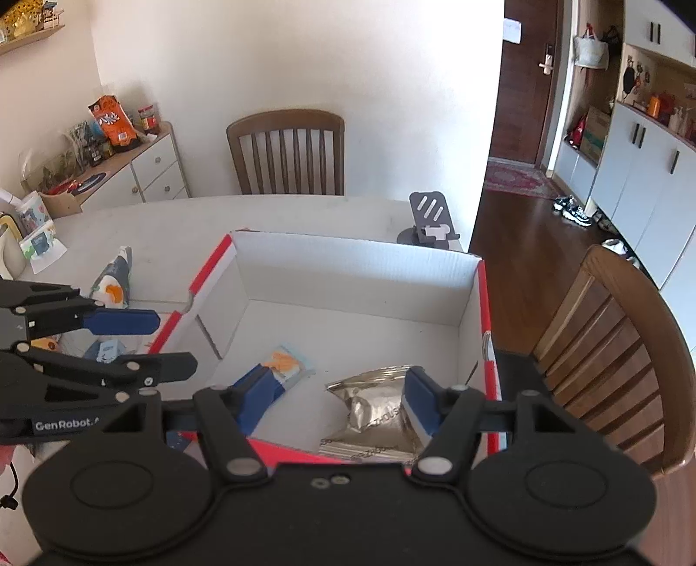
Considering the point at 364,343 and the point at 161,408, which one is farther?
the point at 364,343

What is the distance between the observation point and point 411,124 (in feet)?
3.439

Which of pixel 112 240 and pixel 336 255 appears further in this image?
pixel 112 240

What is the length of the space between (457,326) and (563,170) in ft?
8.998

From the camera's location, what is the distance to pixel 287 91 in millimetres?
993

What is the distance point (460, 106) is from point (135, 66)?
131.1cm

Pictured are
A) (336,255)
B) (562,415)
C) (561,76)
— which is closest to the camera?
(562,415)

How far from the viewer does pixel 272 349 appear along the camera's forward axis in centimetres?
36.5

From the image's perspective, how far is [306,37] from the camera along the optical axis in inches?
32.79

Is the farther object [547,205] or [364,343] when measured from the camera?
[547,205]

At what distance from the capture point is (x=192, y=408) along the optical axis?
0.082 metres

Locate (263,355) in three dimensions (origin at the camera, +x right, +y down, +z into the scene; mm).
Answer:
(-90, 66, 361)

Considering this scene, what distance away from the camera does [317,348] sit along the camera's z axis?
36.5 centimetres

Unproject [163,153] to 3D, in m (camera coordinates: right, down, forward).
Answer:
(-0.725, -0.586, 1.078)

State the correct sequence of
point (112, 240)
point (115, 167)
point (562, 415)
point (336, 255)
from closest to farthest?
point (562, 415), point (336, 255), point (112, 240), point (115, 167)

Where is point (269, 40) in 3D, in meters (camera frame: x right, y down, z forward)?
(-0.253, -0.896, 0.843)

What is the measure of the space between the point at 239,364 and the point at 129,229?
47.4 cm

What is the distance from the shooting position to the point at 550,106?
6.638 feet

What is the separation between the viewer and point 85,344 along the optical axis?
0.375m

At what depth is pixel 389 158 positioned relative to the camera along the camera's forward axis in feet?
3.810

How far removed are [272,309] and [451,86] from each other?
3.371 feet

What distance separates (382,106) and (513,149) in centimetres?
212.1

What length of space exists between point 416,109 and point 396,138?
137 mm
